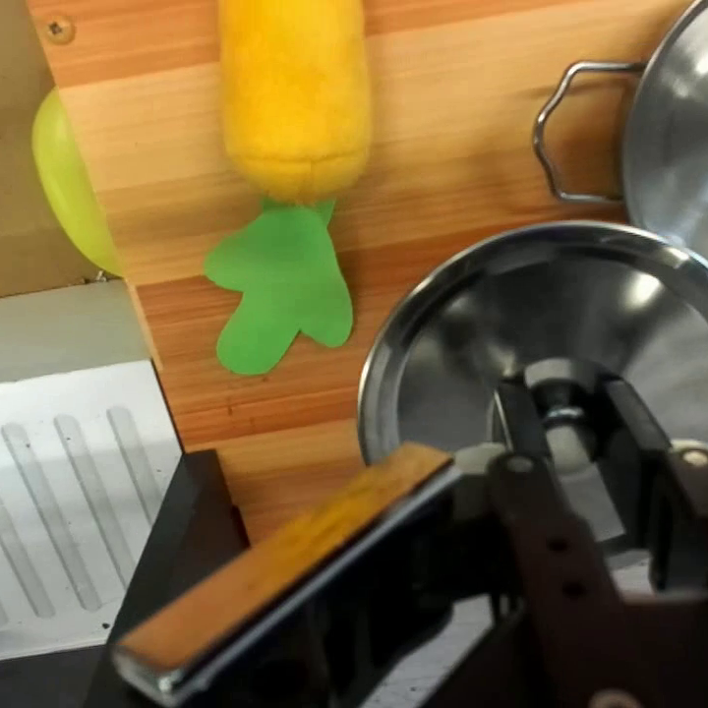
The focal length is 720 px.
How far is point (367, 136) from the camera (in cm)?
19.1
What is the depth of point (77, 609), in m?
0.285
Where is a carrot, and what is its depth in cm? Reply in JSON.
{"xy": [295, 98], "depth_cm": 17.6}
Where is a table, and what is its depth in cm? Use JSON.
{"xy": [462, 177], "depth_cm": 22.7}
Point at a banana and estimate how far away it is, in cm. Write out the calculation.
Location: (70, 187)
Edge pixels: (38, 108), (97, 266)
Apparent size = √((97 - 38)² + (266 - 108)²) = 169 px
Physical size ≈ 6.4 cm
Distance from the camera = focal length × physical size / apparent size = 720 × 6.4 / 169 = 27.3 cm
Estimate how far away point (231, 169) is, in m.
0.217
